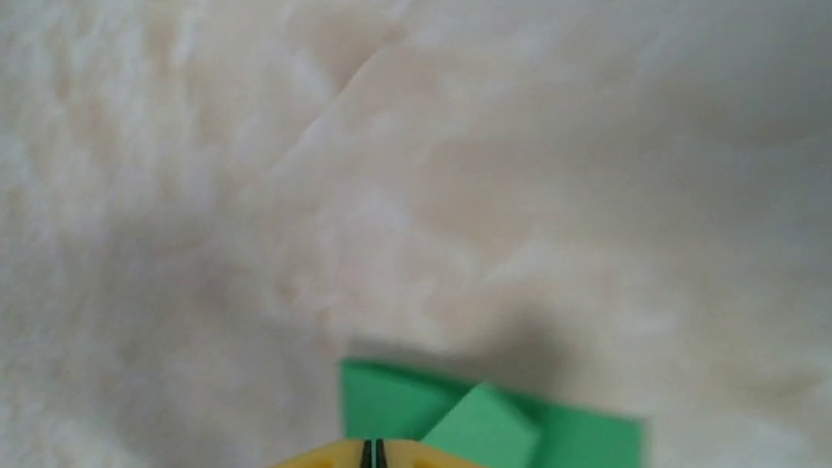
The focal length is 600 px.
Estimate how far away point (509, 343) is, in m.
0.154
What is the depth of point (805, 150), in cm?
10.7
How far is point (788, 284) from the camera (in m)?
0.110
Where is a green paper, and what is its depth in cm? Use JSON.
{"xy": [486, 432], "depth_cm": 15.0}
